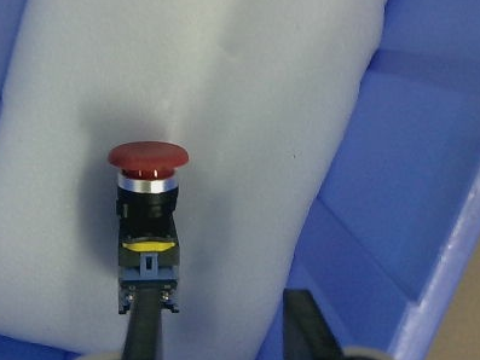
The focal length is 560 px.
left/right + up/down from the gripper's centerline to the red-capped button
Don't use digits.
Left three centimetres and up three centimetres
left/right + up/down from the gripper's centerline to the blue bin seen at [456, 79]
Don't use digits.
Right ten centimetres and up seven centimetres
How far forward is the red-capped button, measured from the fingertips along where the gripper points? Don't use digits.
Eleven centimetres
